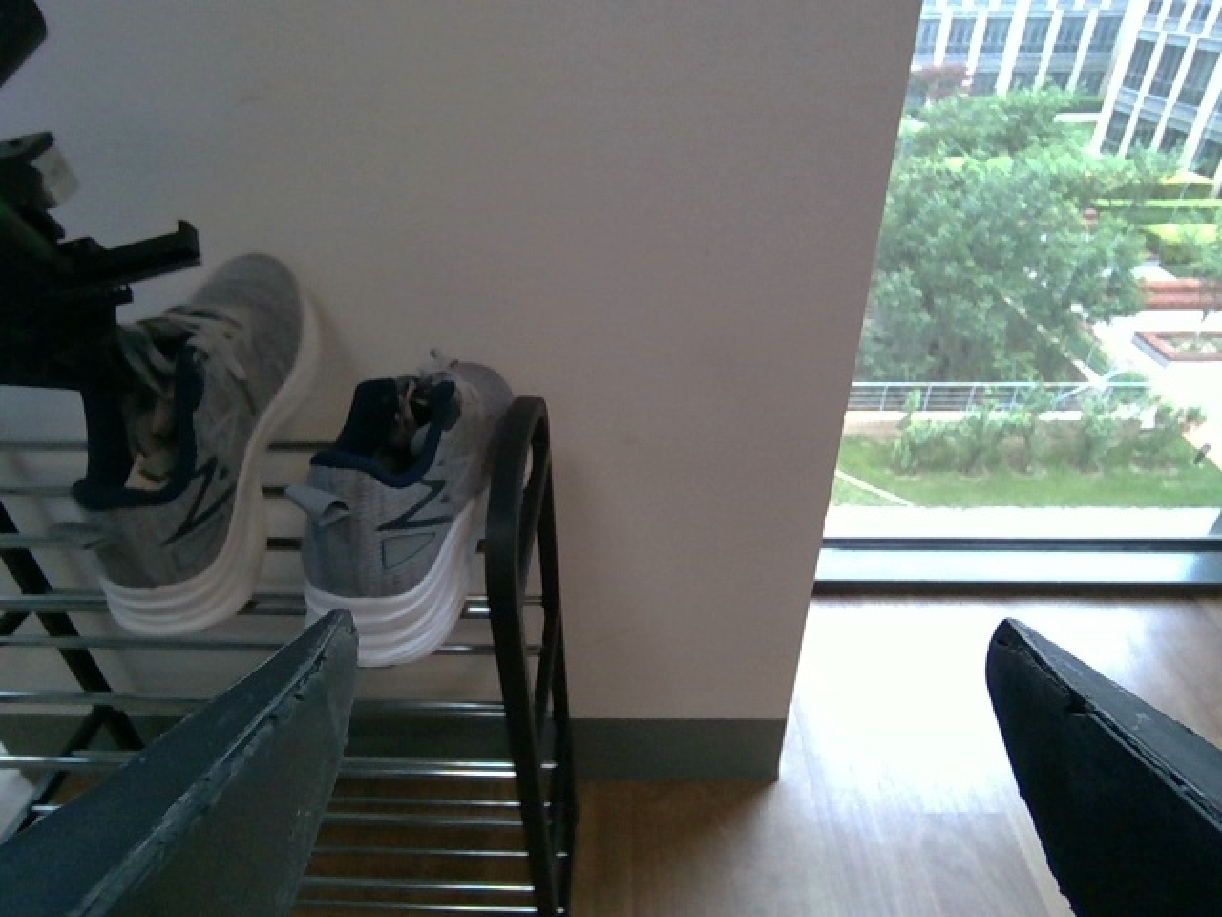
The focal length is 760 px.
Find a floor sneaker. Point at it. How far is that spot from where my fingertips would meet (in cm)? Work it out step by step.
Where the fingertips would meet: pixel (670, 638), depth ≈ 10.0 cm
Floor sneaker: pixel (167, 495), depth ≈ 37.7 cm
Ahead = object depth - fingertip depth = 37.7 - 10.0 = 27.7 cm
Right of the fingertips ≈ -23.0 cm
Down from the fingertips ≈ -0.8 cm
Distance = √(ahead² + right² + down²) = √(27.7² + (-23.0)² + (-0.8)²) = 36.0 cm
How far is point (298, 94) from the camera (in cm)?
45.8
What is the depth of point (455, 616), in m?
0.396
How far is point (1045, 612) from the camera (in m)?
1.107
